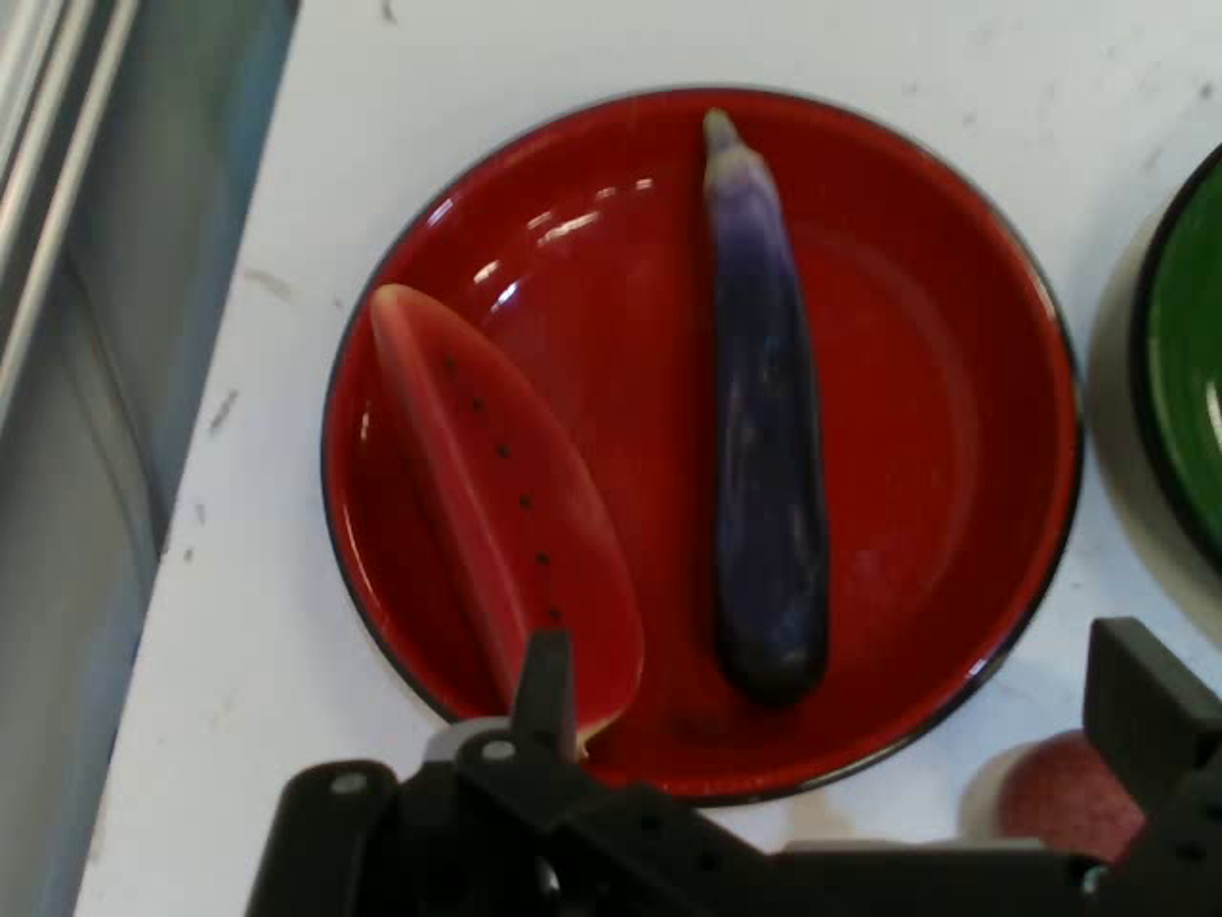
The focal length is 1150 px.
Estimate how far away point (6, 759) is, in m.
0.525
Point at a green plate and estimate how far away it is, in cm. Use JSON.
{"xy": [1177, 306], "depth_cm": 37.2}
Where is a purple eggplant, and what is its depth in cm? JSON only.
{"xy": [774, 554], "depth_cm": 34.9}
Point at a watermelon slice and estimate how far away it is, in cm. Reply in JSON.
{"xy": [516, 507], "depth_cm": 33.6}
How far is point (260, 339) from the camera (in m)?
0.447
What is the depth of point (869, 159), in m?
0.396
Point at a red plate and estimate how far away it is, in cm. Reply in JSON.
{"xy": [569, 243], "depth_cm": 43.2}
